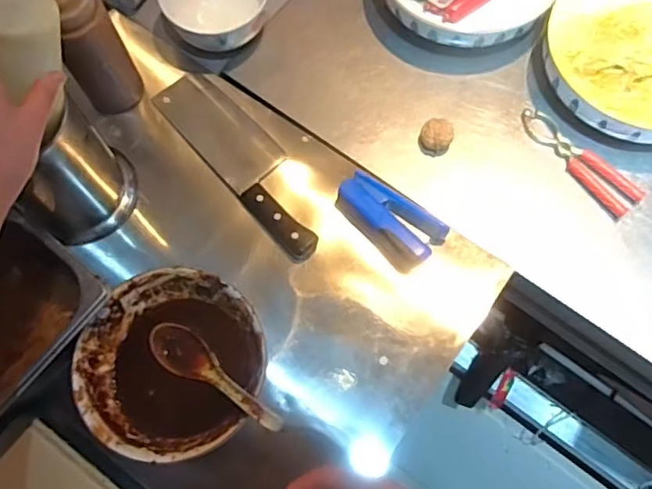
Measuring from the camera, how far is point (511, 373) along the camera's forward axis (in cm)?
117.7

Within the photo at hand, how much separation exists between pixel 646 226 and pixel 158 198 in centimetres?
55.5

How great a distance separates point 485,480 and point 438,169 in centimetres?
89.6

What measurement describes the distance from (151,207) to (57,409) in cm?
24.6

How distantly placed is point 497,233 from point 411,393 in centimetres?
22.6

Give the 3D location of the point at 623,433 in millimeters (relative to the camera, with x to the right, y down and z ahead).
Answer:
(562, 358, 1130)

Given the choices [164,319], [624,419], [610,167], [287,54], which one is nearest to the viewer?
[164,319]

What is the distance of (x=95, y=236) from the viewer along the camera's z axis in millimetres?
670

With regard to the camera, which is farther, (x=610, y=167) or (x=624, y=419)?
(x=624, y=419)

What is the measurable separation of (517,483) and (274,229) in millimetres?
970

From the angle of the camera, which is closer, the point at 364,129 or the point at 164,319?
the point at 164,319

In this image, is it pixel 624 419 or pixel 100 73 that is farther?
pixel 624 419

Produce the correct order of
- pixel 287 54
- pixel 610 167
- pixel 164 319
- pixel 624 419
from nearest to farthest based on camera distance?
1. pixel 164 319
2. pixel 610 167
3. pixel 287 54
4. pixel 624 419

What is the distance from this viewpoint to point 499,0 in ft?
2.458

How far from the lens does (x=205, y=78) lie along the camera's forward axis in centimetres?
72.1

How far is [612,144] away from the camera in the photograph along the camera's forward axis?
0.670 metres

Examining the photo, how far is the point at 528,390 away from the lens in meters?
1.179

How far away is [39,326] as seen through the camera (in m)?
0.612

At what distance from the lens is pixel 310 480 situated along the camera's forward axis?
456 mm

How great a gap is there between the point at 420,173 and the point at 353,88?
0.136 meters

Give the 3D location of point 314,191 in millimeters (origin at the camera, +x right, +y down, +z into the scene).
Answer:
(-13, -59, 672)

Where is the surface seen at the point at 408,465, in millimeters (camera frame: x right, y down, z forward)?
(187, 502, 1352)

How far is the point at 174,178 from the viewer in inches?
27.25
